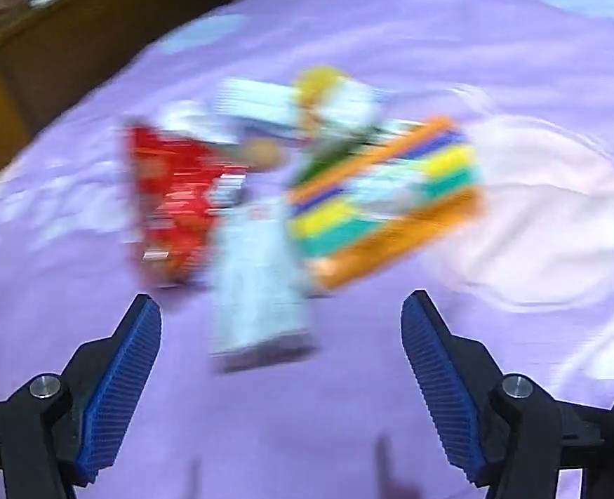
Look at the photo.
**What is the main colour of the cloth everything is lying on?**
The cloth is mainly purple.

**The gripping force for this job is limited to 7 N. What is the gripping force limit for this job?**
The gripping force limit is 7 N.

**Which one is less deep in the scene, the orange striped box at pixel (386,197) or the spot at pixel (457,401)? Reply in plain English.**
the spot at pixel (457,401)

**From the orange striped box at pixel (386,197), how far is the red snack packet at pixel (179,197)? No need to be exact. Reply in plain English.**
It comes to 5 in.

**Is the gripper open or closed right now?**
It is open.

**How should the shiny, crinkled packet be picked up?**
Grip it gently by an edge or fold so that it isn't crushed or torn.

**What depth would a depth sensor at the camera report for the spot at pixel (219,260)? No need to be exact. Reply in plain English.**
Around 9 in.

